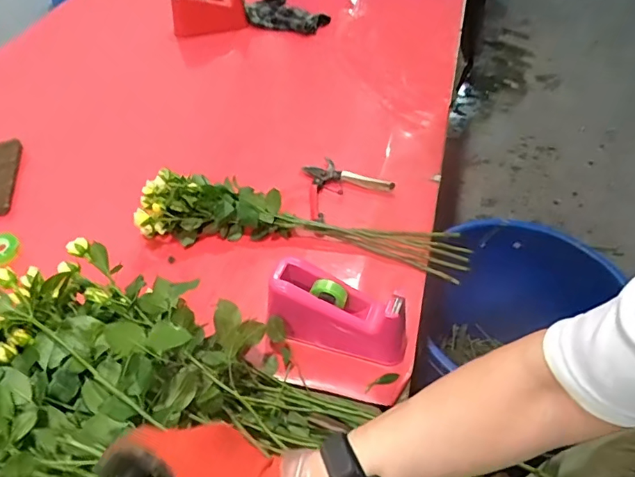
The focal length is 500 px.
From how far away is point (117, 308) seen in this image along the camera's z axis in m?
0.594

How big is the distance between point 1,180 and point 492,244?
3.581ft

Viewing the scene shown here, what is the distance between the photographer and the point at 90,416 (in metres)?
0.486

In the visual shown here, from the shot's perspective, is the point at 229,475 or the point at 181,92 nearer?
the point at 229,475

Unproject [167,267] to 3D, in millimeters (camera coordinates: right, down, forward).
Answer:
(-253, 48, 842)

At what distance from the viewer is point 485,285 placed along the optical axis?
1.340 meters

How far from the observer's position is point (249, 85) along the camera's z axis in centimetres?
160.7

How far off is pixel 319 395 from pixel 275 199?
0.344 m

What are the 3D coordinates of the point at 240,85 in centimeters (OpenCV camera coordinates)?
(-24.8, -49.1, 162.4)

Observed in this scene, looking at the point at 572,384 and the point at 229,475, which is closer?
the point at 572,384

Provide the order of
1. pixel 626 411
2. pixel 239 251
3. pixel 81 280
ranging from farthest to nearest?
pixel 239 251 > pixel 81 280 > pixel 626 411

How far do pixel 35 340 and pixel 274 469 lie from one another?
32.1 centimetres

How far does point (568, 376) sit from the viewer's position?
0.331m

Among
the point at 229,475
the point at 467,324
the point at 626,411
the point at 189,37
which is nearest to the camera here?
the point at 626,411

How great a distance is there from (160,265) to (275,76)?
921 mm

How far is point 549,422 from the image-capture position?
355 millimetres

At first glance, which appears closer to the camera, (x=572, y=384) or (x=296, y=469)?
(x=572, y=384)

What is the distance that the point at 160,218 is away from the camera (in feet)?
2.818

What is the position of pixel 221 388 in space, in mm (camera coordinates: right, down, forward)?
(-108, 169, 561)

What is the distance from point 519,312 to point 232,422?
1.055 metres

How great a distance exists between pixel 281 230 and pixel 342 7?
1.286 metres

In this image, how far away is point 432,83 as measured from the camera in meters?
1.219

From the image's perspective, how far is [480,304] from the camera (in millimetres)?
1393
